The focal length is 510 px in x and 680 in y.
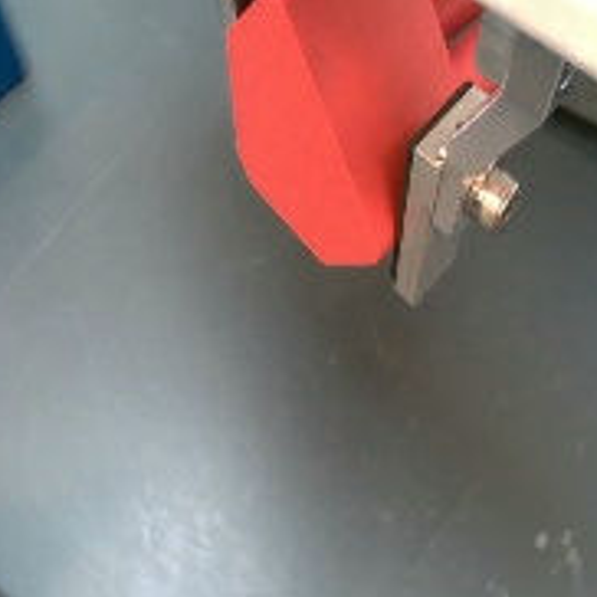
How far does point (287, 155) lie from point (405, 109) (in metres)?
0.030

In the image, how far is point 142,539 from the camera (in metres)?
0.161

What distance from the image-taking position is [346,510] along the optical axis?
0.545 feet

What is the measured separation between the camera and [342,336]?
19.3 cm

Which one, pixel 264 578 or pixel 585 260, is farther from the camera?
pixel 585 260

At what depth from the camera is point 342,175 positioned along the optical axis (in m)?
0.116

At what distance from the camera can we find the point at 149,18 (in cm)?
27.0

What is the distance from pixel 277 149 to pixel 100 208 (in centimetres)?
11.5

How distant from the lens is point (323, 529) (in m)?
0.163

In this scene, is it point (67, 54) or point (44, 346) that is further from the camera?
point (67, 54)

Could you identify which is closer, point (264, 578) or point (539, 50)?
point (539, 50)

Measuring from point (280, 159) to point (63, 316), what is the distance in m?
0.109

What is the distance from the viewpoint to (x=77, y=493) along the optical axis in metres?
0.166

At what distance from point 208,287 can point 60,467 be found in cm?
6.9

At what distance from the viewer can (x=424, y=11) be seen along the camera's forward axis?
0.122 m

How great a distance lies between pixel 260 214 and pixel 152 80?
0.274ft

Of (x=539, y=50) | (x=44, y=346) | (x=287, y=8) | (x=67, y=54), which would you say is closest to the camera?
(x=539, y=50)

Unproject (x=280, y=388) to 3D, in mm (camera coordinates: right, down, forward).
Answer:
(-6, 24, 183)

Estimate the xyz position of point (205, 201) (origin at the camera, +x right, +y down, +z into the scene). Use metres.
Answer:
(-0.039, -0.031, 0.218)

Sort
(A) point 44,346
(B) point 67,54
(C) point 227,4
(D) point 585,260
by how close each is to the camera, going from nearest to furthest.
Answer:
1. (C) point 227,4
2. (A) point 44,346
3. (D) point 585,260
4. (B) point 67,54

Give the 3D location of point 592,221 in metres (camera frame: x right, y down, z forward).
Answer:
(0.129, -0.025, 0.219)

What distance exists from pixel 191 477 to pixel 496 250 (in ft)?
0.453

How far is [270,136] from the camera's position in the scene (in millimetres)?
129
